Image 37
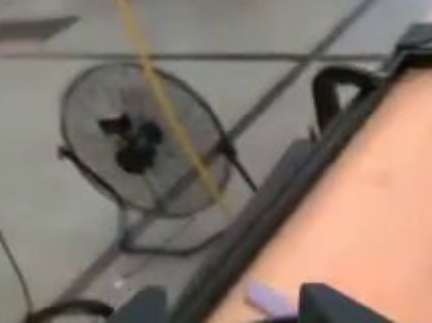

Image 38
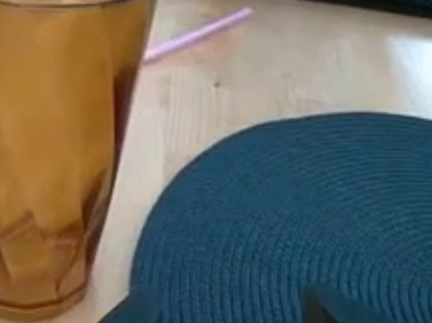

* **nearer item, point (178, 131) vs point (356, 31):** Point (178, 131).
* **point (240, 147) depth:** 0.4 meters.
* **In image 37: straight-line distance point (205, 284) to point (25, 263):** 1.8 meters.
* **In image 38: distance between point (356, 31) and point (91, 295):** 0.4 meters.
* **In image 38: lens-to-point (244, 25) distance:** 0.6 meters.
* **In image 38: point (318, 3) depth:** 0.6 meters.
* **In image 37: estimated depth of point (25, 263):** 2.2 meters.
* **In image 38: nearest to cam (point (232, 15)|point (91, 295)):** Point (91, 295).
